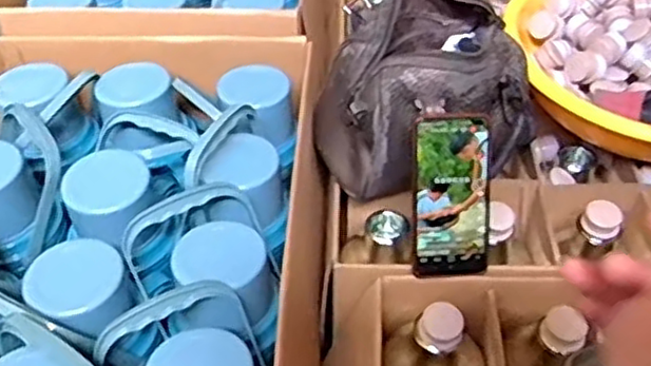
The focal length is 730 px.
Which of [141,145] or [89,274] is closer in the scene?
[89,274]

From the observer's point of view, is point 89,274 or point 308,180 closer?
point 89,274

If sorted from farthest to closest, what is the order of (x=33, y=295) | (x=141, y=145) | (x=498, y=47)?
(x=141, y=145) → (x=498, y=47) → (x=33, y=295)

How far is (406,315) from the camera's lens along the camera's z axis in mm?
742

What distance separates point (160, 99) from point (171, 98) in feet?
0.041

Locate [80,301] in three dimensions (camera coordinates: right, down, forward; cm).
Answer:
(-22.6, 10.9, 69.2)

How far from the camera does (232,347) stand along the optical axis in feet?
2.089

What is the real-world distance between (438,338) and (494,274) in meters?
0.101

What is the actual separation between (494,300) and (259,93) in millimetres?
373

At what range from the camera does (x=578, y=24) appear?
94.2 cm

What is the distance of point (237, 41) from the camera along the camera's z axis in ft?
3.033

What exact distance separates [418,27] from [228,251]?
0.372 metres

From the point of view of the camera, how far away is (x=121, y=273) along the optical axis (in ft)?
2.351

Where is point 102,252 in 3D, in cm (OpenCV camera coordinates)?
(-21.3, 6.6, 71.4)

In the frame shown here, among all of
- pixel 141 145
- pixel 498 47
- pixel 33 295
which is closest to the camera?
pixel 33 295

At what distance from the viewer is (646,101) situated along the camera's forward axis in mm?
815

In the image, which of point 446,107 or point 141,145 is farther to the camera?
point 141,145

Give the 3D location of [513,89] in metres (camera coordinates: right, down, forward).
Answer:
(0.200, -0.100, 0.760)

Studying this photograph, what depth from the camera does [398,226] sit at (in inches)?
32.14

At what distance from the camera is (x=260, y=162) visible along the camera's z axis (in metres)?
0.792

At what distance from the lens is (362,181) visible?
784mm

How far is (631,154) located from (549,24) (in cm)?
23.0

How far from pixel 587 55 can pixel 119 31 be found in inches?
23.74
